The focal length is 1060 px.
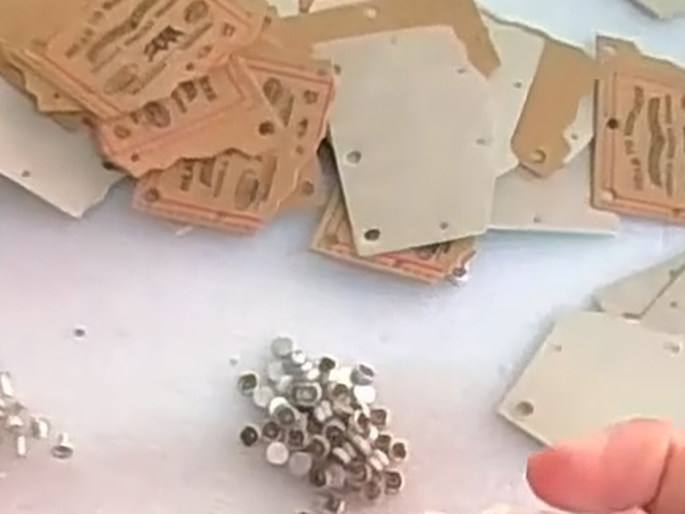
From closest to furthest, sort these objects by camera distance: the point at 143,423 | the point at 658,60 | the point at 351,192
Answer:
the point at 143,423 < the point at 351,192 < the point at 658,60

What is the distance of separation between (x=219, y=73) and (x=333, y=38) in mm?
43

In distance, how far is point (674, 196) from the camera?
0.36 meters

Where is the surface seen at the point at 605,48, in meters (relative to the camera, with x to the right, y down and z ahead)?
(0.098, -0.078, 0.391)

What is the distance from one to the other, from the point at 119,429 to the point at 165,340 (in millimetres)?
31

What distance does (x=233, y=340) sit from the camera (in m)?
0.32

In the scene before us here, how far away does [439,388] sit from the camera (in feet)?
1.03

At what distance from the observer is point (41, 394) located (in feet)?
1.02

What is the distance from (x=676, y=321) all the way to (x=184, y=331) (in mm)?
152

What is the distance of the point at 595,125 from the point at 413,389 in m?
0.12

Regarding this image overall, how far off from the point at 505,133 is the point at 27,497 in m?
0.19

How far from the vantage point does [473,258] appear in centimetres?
33.7

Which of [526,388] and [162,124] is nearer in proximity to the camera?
[526,388]

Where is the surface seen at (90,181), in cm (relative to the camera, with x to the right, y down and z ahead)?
(-8.3, -2.5, 35.1)

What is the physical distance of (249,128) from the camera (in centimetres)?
35.4

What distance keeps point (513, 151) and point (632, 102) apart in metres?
0.05

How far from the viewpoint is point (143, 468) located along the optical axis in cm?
30.1

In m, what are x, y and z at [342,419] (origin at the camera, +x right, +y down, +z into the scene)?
(0.000, 0.046, 0.301)

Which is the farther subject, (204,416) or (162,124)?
(162,124)

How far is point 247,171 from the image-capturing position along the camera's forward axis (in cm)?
34.9

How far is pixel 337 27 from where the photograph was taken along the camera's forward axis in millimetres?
375

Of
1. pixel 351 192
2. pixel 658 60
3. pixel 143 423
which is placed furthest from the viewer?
pixel 658 60

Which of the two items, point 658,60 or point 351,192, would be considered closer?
point 351,192
